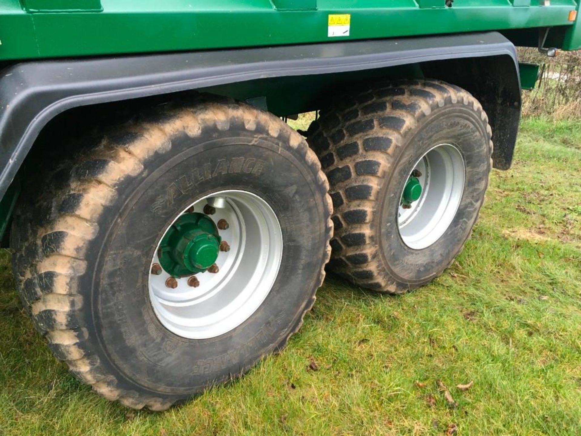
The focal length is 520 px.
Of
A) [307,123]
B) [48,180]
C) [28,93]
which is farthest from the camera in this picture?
[307,123]

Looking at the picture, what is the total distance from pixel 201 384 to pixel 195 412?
11 cm

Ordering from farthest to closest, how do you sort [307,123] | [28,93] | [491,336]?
[307,123]
[491,336]
[28,93]

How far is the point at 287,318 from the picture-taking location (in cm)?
242

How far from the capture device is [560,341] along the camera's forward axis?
2.75 m

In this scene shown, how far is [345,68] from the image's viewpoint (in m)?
2.06

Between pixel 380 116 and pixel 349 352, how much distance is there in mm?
1187

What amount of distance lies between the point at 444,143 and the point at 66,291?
6.97 ft

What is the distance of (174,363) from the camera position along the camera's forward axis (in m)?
2.05

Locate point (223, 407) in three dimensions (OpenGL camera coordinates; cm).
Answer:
(-28, -79, -216)

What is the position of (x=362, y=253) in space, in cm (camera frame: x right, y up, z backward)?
(37, -18, -269)

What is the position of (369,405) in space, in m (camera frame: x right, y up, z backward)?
(0.34, -0.81, -2.24)

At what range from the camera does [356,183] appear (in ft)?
8.46

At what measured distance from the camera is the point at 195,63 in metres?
1.68

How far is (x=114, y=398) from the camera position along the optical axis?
6.34ft

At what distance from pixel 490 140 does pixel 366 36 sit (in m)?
1.40

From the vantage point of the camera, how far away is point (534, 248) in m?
3.80

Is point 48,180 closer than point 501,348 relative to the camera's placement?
Yes

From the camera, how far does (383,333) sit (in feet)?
8.91

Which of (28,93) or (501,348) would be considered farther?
(501,348)

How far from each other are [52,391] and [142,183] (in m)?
1.10

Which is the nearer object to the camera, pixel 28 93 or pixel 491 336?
pixel 28 93

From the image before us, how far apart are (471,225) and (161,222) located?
230 centimetres
